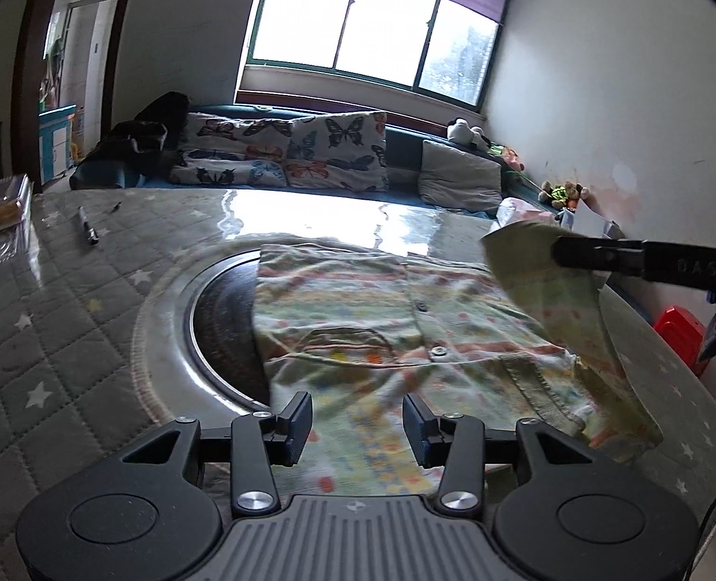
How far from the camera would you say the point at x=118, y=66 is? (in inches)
53.3
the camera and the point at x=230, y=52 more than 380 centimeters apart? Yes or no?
No.
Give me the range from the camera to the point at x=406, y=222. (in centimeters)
56.7
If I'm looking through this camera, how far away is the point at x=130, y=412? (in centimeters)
17.5
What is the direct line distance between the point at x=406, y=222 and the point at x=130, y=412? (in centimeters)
48.7
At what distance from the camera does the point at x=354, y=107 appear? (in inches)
86.8
